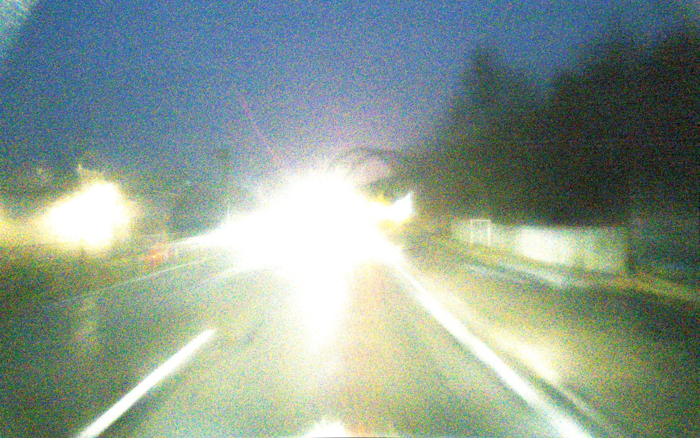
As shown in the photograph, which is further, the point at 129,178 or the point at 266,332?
the point at 129,178

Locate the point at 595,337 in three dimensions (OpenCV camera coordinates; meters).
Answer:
(2.75, 1.33, 6.74)

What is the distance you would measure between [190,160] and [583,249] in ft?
105

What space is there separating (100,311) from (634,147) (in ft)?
32.7

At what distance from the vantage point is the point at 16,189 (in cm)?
7686

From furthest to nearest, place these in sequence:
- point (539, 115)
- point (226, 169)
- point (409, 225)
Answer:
point (409, 225), point (226, 169), point (539, 115)

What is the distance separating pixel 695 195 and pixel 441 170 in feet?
85.3

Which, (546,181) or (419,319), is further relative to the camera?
(546,181)

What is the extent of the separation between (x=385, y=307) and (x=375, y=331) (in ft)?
6.13

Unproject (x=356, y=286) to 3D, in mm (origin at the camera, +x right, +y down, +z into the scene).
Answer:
(24, 1542, 13366)

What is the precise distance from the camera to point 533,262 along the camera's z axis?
16712mm

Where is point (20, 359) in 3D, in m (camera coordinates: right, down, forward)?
(-3.79, 1.55, 6.66)

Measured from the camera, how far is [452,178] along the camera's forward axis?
35914 mm

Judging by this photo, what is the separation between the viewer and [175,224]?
255 feet

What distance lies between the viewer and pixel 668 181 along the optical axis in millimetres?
10438

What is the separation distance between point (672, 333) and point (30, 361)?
7306 mm

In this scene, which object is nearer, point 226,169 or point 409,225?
point 226,169

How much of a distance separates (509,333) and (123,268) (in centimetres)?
1329

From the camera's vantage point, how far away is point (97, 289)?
13626mm

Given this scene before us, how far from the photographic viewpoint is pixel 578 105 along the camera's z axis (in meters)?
44.0

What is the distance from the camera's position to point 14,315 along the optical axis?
10.1 meters

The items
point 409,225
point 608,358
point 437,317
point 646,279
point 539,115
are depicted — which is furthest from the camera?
point 409,225

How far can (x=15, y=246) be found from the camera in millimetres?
77163
